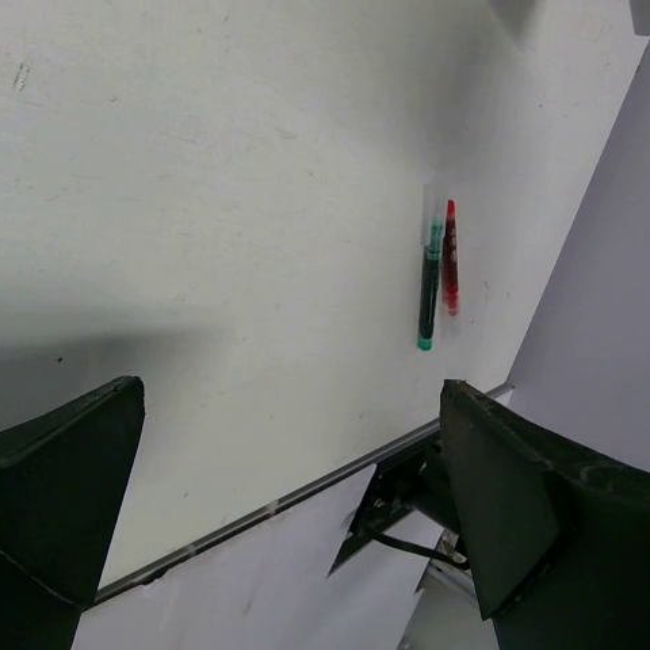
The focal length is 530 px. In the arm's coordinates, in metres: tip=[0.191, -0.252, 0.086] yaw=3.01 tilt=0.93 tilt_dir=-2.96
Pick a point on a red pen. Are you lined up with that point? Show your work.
Red pen: pixel (448, 247)
Spot straight below the gripper: (132, 302)
Error right in the picture ≈ 0.234 m
Error up in the picture ≈ -0.069 m (measured in the arm's xy plane; from this camera angle, the point appears above the landing spot)
Picture right, in the arm's axes = (cos(yaw), sin(yaw)) = (cos(3.01), sin(3.01)) = (-0.991, 0.131)
Picture up, in the arm's axes = (-sin(yaw), cos(yaw)) = (-0.131, -0.991)
Move = error right * picture right + error up * picture up = 0.234 * (-0.991, 0.131) + (-0.069) * (-0.131, -0.991) = (-0.223, 0.099) m
New position = tip + move = (0.191, -0.252) + (-0.223, 0.099) = (-0.032, -0.153) m
Distance to move = sqrt((-0.223)^2 + 0.099^2) = 0.244 m
Lined up (within 0.02 m)? 0.244 >= 0.02, so no
